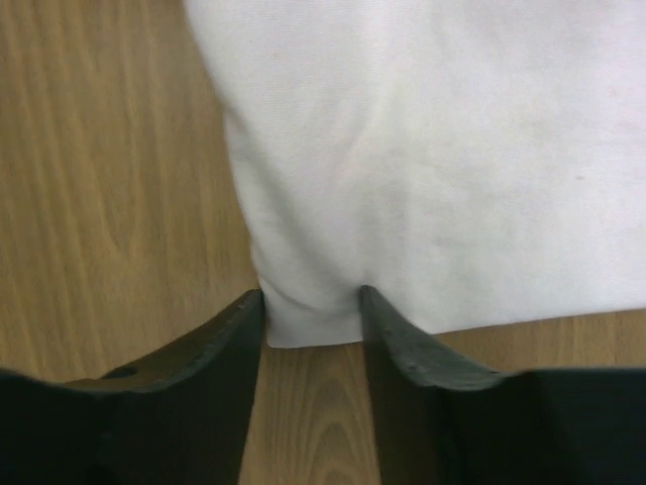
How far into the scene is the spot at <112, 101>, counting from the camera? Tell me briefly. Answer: Estimated at 14.2cm.
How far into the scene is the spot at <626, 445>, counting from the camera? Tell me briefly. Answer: Estimated at 3.0cm.
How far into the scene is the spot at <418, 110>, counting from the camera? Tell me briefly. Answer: Estimated at 12.9cm.
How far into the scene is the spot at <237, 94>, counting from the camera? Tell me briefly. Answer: Estimated at 12.4cm.
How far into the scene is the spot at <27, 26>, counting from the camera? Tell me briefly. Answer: Estimated at 13.7cm.
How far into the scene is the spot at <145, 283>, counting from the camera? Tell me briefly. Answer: Estimated at 15.6cm.
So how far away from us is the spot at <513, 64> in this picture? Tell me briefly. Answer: Somewhere near 12.6cm.
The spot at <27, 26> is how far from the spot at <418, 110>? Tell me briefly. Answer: Around 13.8cm.
